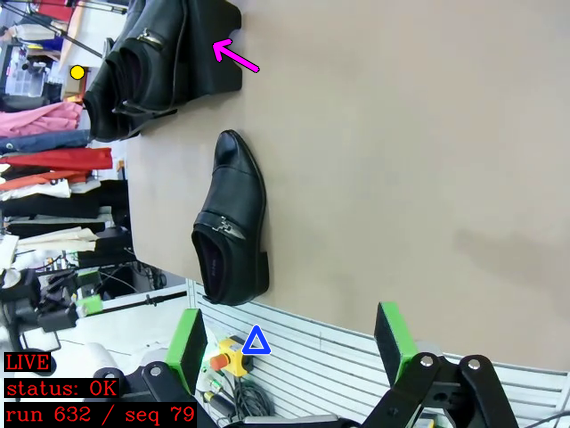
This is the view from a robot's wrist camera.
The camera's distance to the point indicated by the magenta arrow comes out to 0.464 m.
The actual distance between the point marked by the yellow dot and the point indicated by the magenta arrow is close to 5.969 m.
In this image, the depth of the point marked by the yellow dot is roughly 4.568 m.
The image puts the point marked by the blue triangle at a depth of 0.771 m.
